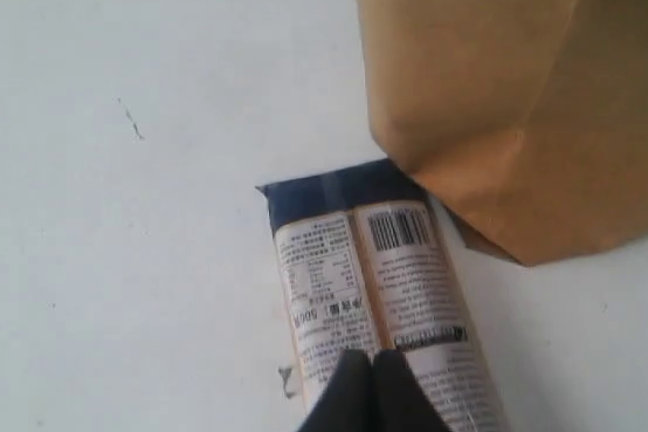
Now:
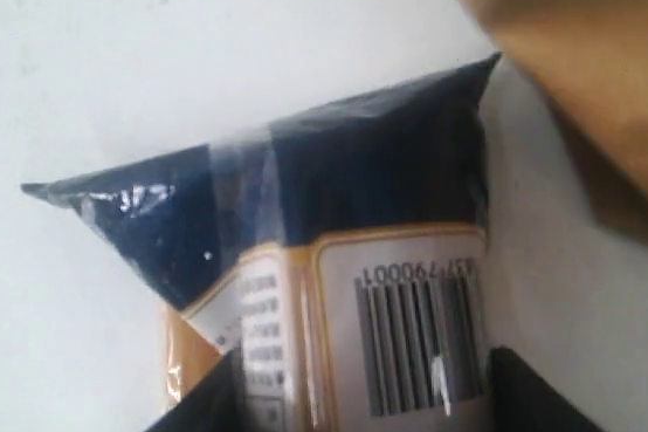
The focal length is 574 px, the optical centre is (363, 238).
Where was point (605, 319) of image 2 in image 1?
[469, 291]
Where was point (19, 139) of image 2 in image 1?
[232, 247]
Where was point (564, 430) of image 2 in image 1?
on the gripper
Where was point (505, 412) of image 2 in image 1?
on the gripper
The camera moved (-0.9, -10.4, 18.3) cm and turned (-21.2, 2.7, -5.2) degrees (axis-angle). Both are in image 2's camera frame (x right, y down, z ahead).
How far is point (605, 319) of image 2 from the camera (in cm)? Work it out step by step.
Same point in image 1: (469, 291)
Lens distortion: small
Without the rotation = (469, 291) rotated by (21.2, -2.7, 5.2) degrees = (448, 84)
Shift in y = 84 - 319 = -235 px
Pixels from centre = 84 - 238 = -154 px
Depth = (focal length · move down - pixels from centre · move ahead) / shift = (574 · (-10.4) - (-154) · 18.3) / (-235) = (-5969.6 - (-2818.2)) / (-235) = -3151.4 / (-235) = 13.4 cm
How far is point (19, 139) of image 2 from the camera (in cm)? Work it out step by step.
Same point in image 1: (232, 247)
Lens distortion: small
Without the rotation = (232, 247) rotated by (21.2, -2.7, 5.2) degrees = (203, 10)
Shift in x = 203 - 19 = 184 px
Pixels from centre = 203 - 363 = -160 px
Depth = (focal length · move right - pixels from centre · move ahead) / shift = (574 · (-0.9) - (-160) · 18.3) / 184 = (-516.6 - (-2928)) / 184 = 2411.4 / 184 = 13.1 cm
